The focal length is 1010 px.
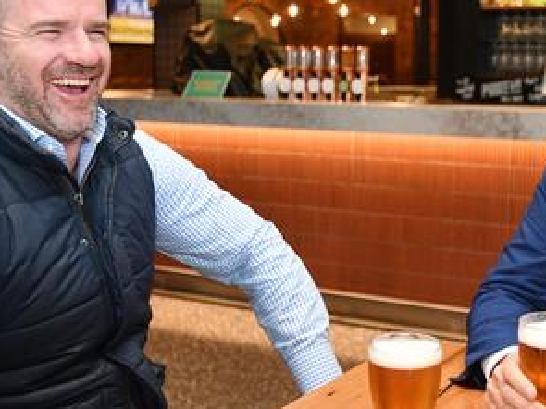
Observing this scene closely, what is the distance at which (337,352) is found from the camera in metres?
4.54

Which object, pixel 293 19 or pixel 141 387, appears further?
pixel 293 19

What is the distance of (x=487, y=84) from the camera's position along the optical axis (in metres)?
5.09

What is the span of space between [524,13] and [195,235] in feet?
19.3

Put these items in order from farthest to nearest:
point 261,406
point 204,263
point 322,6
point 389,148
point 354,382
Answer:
point 322,6 > point 389,148 > point 261,406 > point 204,263 > point 354,382

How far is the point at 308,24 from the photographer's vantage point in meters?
14.6

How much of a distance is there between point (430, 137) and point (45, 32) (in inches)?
123

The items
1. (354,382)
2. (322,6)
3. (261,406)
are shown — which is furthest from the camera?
(322,6)

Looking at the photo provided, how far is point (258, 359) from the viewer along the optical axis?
4.48m

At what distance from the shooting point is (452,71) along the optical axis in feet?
25.4

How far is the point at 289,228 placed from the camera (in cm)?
522

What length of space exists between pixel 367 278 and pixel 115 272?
3.44m

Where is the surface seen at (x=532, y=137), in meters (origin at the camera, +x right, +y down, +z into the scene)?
(1.08, -0.28, 4.13)

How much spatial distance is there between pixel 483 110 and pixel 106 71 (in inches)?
108

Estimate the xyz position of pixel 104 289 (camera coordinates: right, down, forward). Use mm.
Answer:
(-264, 135, 1637)

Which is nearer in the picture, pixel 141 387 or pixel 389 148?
pixel 141 387

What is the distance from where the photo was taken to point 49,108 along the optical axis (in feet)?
5.57

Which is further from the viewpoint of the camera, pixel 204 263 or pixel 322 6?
pixel 322 6

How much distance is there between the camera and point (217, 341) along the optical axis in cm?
481

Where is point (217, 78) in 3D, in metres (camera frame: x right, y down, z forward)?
(-0.29, -0.67, 5.50)

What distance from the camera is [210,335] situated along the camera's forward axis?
4.92 m

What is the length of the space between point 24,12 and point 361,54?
11.1 feet

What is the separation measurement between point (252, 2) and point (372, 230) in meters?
10.4
